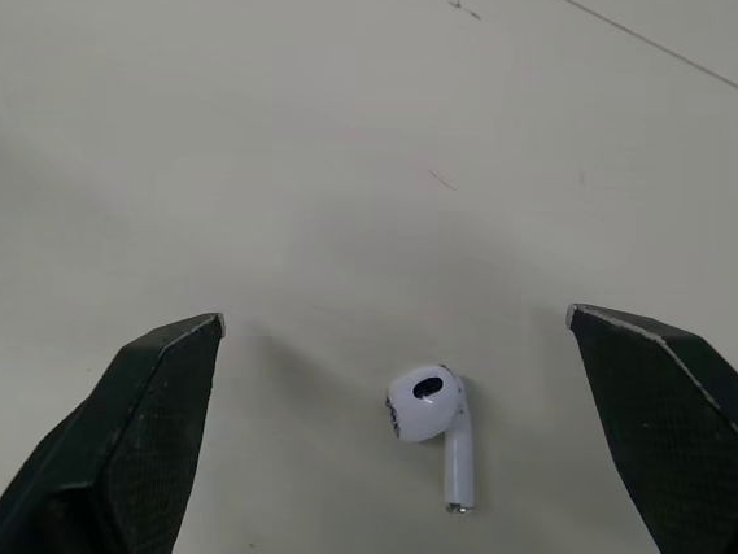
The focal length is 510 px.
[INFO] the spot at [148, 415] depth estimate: 6.6 cm
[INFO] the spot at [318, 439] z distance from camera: 11.2 cm
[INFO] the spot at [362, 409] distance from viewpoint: 11.6 cm
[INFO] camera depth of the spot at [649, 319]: 8.7 cm
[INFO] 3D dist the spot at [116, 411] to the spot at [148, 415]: 0.5 cm
